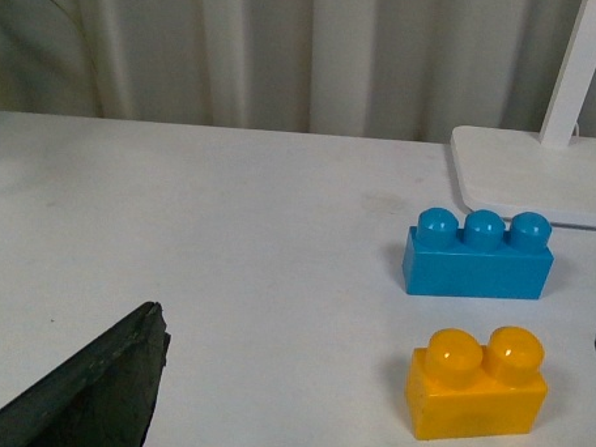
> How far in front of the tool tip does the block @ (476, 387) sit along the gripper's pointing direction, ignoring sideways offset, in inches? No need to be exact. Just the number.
4
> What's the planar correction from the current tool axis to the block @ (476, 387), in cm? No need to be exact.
right: 6 and down: 13
